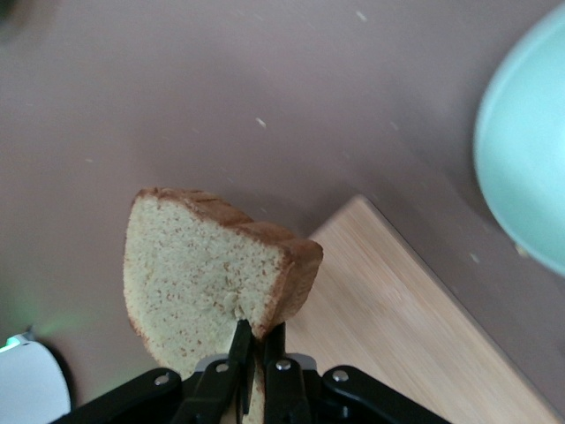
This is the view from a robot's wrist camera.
* **the spot at pixel (443, 35) depth estimate (inches):** 8.6
* **viewer distance to the spot at pixel (228, 26) (inches):** 11.7
* **depth at the spot at pixel (395, 335) (inches):** 9.6
* **farther of the spot at pixel (158, 64) and the spot at pixel (44, 318):** spot at pixel (44, 318)
* **distance from camera to the spot at pixel (397, 325) (inches):** 9.5
* **the spot at pixel (79, 209) distance from viewpoint (inches):** 17.1
